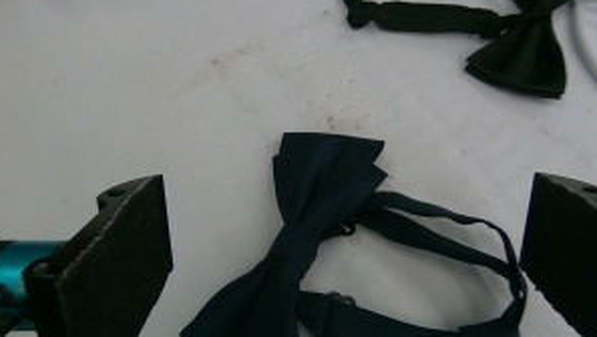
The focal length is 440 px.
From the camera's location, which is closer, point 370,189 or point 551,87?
point 370,189

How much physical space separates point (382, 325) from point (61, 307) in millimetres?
131

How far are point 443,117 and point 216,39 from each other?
131 millimetres

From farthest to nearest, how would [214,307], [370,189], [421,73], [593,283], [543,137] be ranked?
[421,73] > [543,137] > [370,189] > [214,307] > [593,283]

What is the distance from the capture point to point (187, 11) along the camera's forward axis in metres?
0.26

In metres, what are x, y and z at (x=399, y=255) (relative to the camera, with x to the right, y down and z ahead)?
(0.043, 0.038, 0.186)

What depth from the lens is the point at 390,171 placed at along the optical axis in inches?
8.08

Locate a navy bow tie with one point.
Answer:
[296, 271]

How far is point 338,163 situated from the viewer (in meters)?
0.20

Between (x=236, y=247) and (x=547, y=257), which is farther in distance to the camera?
(x=236, y=247)

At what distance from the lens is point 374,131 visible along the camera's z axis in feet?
0.71

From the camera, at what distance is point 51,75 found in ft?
0.79

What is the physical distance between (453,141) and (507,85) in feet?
0.14

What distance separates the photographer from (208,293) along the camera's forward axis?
182 millimetres

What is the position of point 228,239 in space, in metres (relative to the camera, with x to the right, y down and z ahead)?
(-0.031, 0.032, 0.193)

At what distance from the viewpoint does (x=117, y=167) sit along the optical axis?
212mm

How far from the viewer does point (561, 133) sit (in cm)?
21.1

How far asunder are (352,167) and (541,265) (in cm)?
10.4
